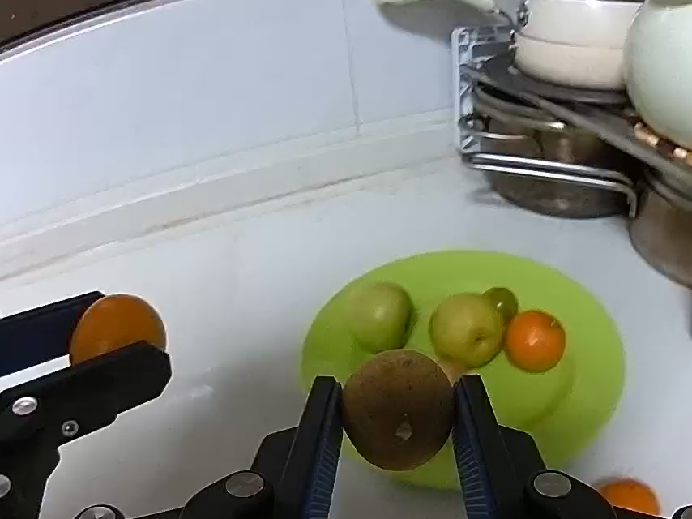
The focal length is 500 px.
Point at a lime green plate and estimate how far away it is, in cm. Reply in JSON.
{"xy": [561, 405], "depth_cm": 29.1}
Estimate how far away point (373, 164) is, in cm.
60.0
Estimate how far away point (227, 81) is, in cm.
49.9
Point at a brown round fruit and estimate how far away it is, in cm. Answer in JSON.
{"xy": [395, 409], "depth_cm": 10.5}
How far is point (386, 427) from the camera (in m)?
0.104
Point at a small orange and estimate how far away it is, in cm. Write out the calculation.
Location: (535, 336)
Endpoints: (535, 310), (535, 371)
Apparent span = 371 - 310 = 61 px
Actual span ~ 4.1 cm
Distance = focal length * actual span / apparent span = 500 * 4.1 / 61 = 33.6 cm
